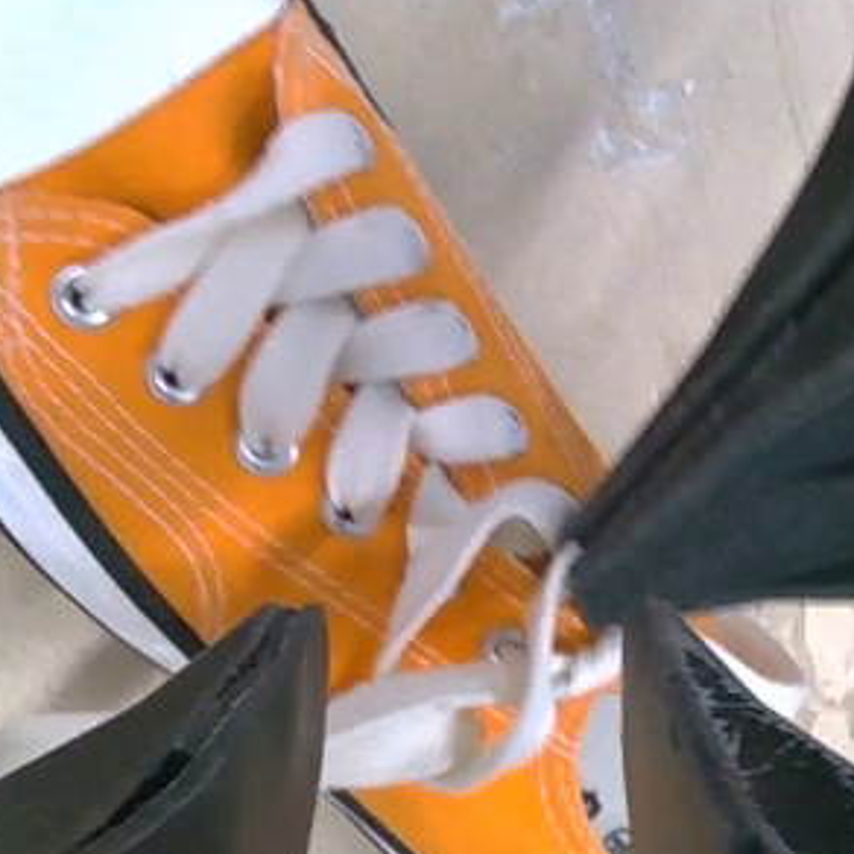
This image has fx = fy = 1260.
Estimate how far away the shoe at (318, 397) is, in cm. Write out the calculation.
Actual size ≈ 8.2 cm
Endpoints: (45, 572), (487, 291)
Apparent size = √((487 − 45)² + (572 − 291)²) = 524 px
Depth = focal length × actual size ÷ apparent size = 1260 × 8.2 ÷ 524 = 19.7 cm
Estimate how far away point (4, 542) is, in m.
0.207
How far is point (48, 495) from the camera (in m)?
0.186
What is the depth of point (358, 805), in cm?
21.1
